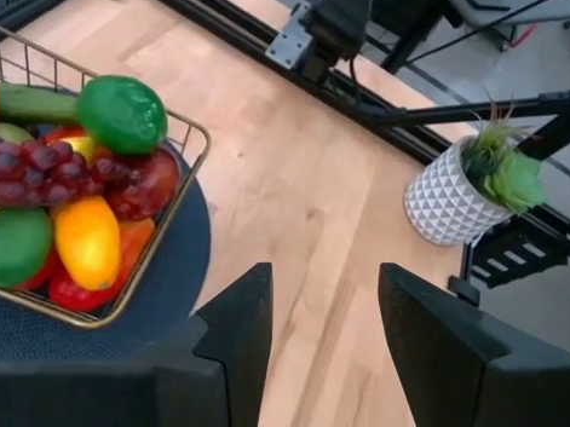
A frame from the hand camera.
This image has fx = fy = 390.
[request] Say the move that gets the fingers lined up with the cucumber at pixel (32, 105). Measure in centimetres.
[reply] Adjust 25.1 cm to the left and 2.6 cm up.
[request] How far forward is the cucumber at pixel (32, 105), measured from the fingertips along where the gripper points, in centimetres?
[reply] Close to 27.8 cm.
